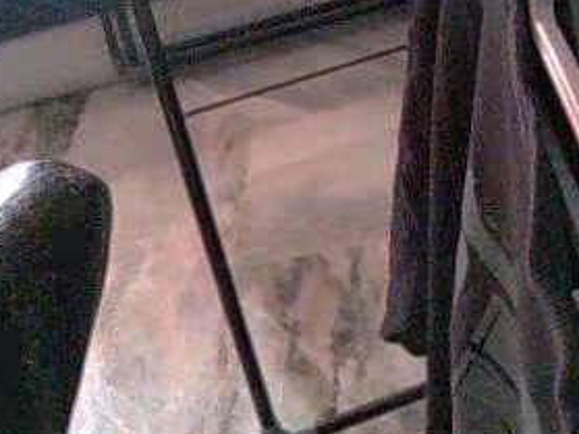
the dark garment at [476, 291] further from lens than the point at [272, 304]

no

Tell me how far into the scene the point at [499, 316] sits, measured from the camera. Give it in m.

It's 0.366 m away.

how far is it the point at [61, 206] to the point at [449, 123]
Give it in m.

roughly 0.309 m

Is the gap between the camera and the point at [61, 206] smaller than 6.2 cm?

no

